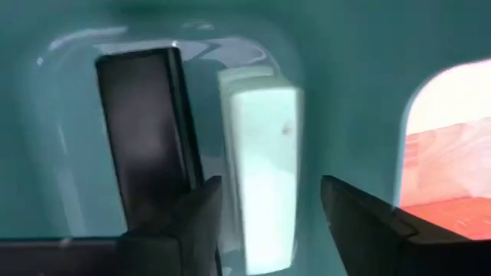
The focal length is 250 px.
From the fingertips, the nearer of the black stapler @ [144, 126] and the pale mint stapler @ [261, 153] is the pale mint stapler.
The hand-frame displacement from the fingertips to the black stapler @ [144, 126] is 0.055 m left, 0.024 m up and 0.008 m forward.
